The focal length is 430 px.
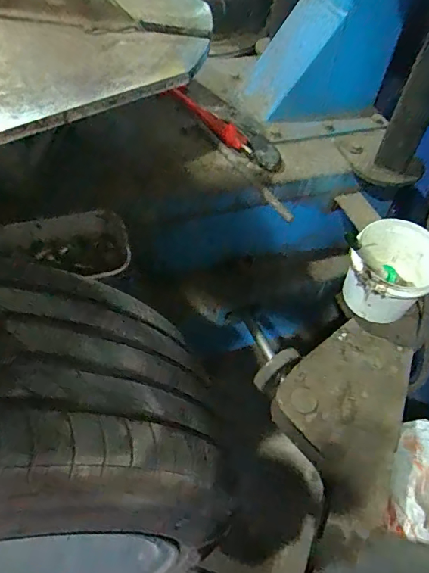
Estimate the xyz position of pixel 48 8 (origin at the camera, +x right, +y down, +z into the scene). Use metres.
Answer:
(-0.190, -0.318, 0.496)

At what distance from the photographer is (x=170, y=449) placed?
0.37 m

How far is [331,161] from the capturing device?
26.59 inches

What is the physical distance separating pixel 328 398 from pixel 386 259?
23.7cm

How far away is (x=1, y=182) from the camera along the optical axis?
506 millimetres

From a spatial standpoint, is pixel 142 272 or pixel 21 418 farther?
pixel 142 272

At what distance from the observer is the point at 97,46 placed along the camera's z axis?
481mm

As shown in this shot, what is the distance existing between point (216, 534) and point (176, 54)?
52.7cm

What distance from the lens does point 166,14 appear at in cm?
54.6

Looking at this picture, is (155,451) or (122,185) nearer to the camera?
(155,451)

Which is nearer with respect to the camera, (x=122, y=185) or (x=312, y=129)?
(x=122, y=185)

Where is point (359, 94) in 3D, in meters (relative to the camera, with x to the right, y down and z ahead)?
(0.255, -0.339, 0.759)

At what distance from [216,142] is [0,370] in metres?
0.50

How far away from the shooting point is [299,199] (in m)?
0.69

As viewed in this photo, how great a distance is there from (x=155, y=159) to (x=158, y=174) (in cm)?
2.7

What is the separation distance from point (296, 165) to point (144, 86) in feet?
1.02

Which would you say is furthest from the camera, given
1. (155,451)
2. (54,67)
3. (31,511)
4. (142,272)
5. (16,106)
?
(142,272)

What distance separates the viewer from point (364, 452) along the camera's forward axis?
1.978 ft

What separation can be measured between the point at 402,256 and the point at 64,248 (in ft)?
1.63

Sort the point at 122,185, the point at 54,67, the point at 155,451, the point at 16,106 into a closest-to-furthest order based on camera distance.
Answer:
the point at 155,451 → the point at 16,106 → the point at 54,67 → the point at 122,185

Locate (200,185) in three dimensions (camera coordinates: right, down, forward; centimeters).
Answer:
(-2.0, -15.0, 64.4)

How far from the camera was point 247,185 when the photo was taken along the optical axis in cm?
64.5

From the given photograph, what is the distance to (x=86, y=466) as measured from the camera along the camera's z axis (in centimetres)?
31.2
